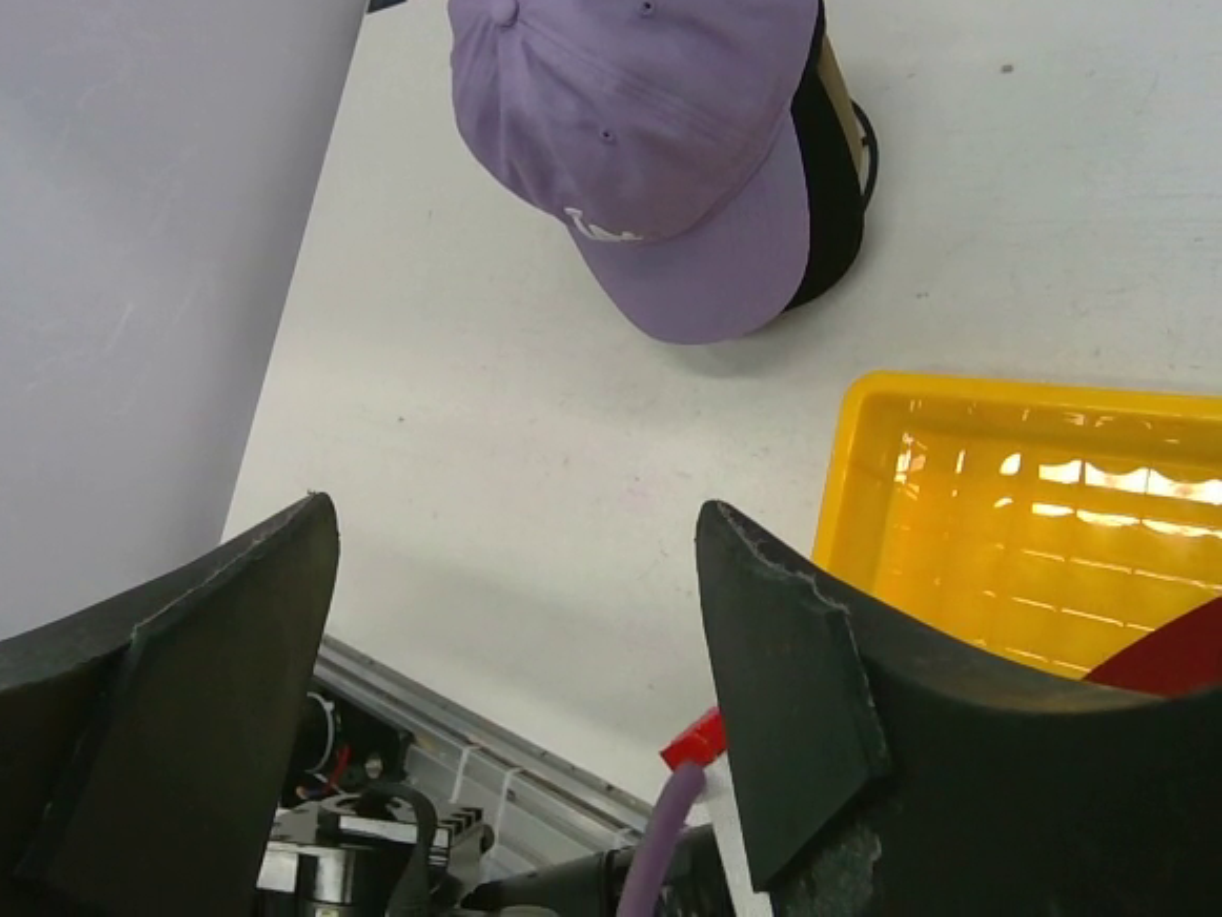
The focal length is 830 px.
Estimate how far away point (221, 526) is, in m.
0.968
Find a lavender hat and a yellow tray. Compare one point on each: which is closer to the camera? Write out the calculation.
Lavender hat: at (629, 53), depth: about 36.4 cm
Yellow tray: at (1037, 518), depth: about 42.0 cm
Compare the depths: 36.4 < 42.0
Answer: lavender hat
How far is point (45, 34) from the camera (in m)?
0.760
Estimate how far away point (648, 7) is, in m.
0.362
